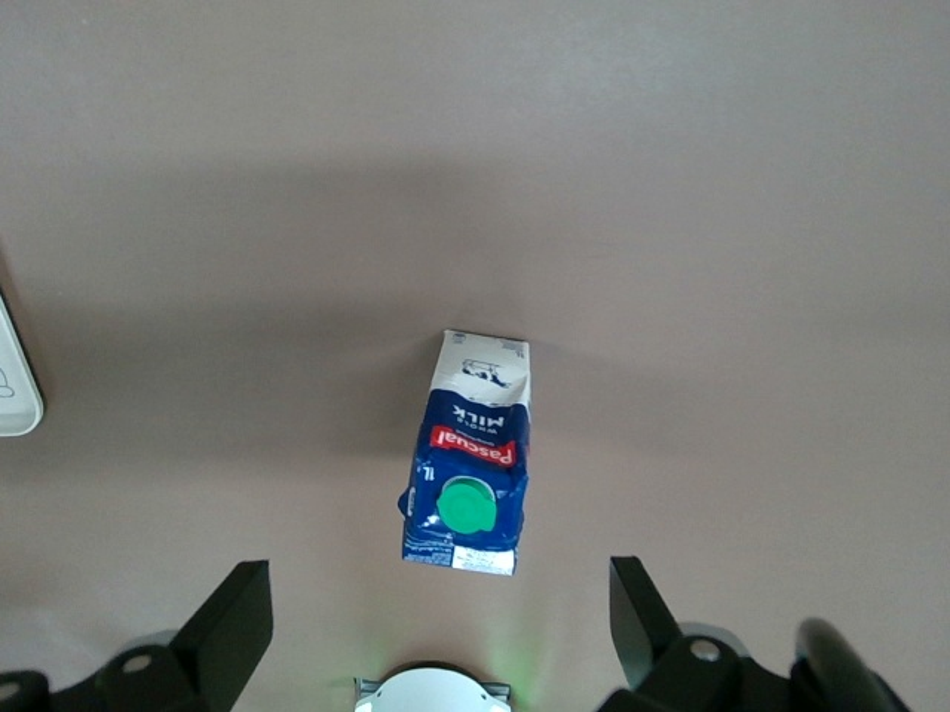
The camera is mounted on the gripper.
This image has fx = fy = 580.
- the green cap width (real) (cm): 3.4
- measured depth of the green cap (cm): 33.4
